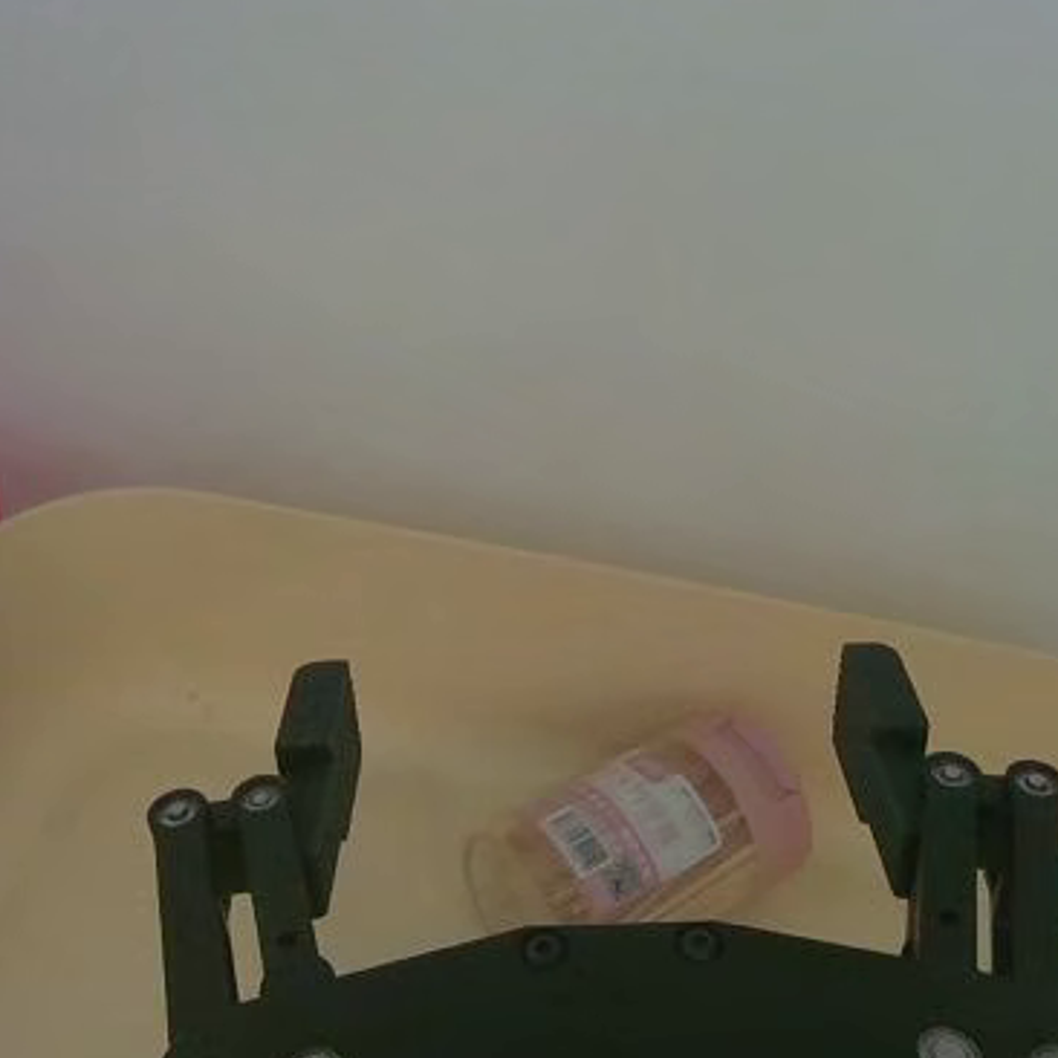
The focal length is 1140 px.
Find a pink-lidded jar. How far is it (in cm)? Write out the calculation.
Pixel: (692, 822)
Opposite edges: (489, 930), (794, 770)
Size in pixels = sqrt((794 - 489)^2 + (930 - 770)^2) = 344 px
Real size ≈ 9.2 cm
Distance = focal length * real size / size in pixels = 1140 * 9.2 / 344 = 30.5 cm
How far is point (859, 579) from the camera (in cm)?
33.5
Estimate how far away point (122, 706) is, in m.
0.335
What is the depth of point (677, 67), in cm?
25.8
